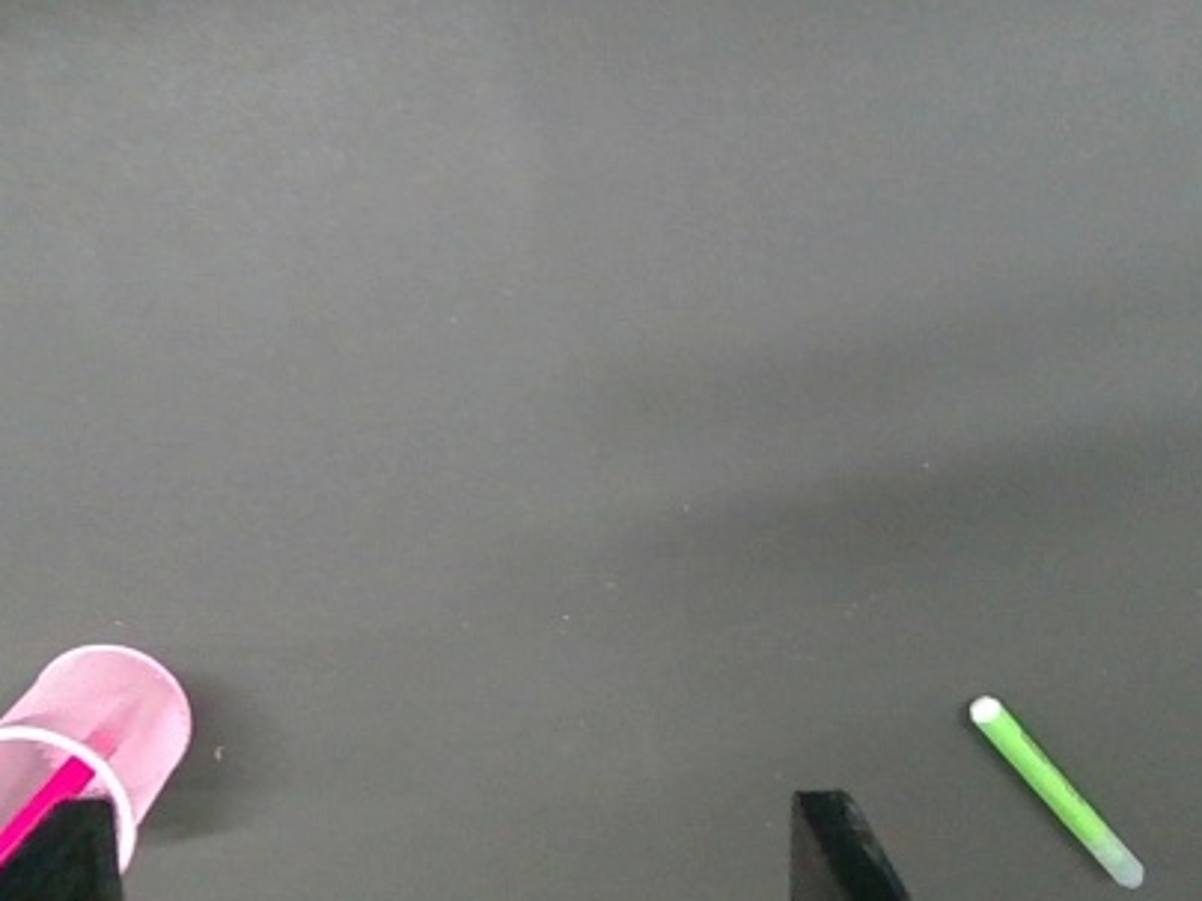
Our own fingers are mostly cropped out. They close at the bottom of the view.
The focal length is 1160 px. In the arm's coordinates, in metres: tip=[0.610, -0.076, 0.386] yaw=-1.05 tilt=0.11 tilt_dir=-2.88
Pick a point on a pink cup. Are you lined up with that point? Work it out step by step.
Pink cup: pixel (102, 706)
Spot straight below the gripper: (533, 408)
Error right in the image ≈ -0.204 m
Error up in the image ≈ -0.133 m
Image right, in the arm's axes = (cos(yaw), sin(yaw)) = (cos(-1.05), sin(-1.05)) = (0.498, -0.867)
Image up, in the arm's axes = (-sin(yaw), cos(yaw)) = (0.867, 0.498)
Move = error right × image right + error up × image up = -0.204 × (0.498, -0.867) + (-0.133) × (0.867, 0.498) = (-0.217, 0.111) m
New position = tip + move = (0.610, -0.076) + (-0.217, 0.111) = (0.393, 0.035) m
Distance to move = √((-0.217)² + 0.111²) = 0.244 m
Lined up (within 0.02 m)? 0.244 ≥ 0.02, so no
